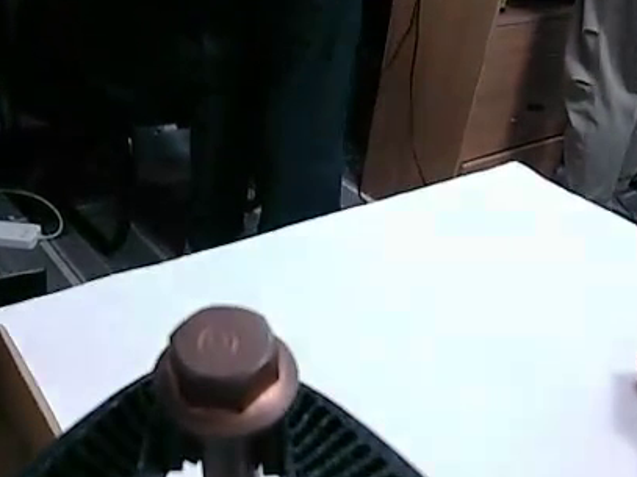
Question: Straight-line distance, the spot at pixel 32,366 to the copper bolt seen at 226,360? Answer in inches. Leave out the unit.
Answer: 11.9

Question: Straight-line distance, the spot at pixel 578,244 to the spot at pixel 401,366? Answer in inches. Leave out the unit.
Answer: 8.9

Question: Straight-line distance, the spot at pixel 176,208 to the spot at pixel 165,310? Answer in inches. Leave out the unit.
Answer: 41.6

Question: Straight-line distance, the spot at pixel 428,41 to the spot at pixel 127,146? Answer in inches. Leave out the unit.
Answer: 25.5

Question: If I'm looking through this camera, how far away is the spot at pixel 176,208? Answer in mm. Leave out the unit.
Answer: 1458

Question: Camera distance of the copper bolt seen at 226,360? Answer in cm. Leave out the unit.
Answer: 10.5

